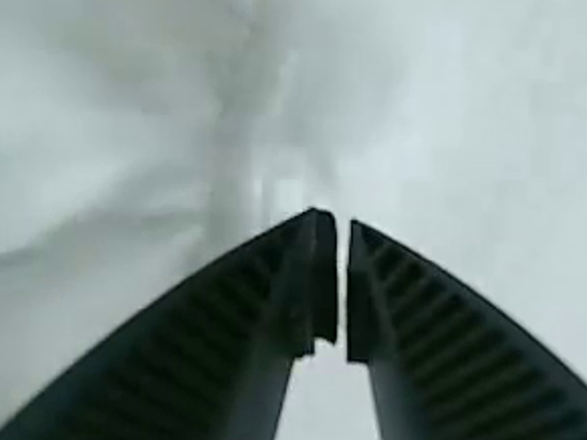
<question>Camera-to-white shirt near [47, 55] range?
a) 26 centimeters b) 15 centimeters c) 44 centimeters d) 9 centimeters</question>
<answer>b</answer>
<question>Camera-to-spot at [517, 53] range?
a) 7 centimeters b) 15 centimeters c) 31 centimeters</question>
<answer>b</answer>
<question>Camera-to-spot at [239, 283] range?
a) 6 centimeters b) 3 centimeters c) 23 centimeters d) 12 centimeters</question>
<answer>d</answer>
